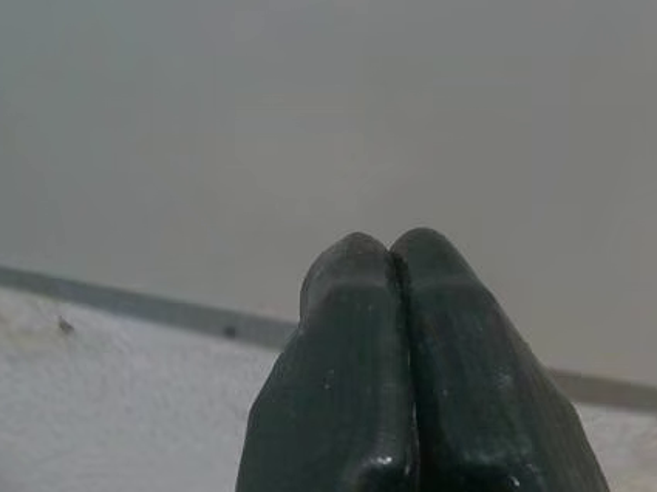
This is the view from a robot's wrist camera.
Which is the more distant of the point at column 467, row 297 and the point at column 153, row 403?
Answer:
the point at column 153, row 403
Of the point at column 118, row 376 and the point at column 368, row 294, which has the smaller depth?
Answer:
the point at column 368, row 294
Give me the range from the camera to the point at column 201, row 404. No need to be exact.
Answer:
6 inches
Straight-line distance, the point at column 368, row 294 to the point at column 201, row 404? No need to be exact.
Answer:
3 inches
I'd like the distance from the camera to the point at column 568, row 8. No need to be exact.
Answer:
4 inches
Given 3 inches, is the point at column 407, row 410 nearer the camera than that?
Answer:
yes
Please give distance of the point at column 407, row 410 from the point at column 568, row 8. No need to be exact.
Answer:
3 inches
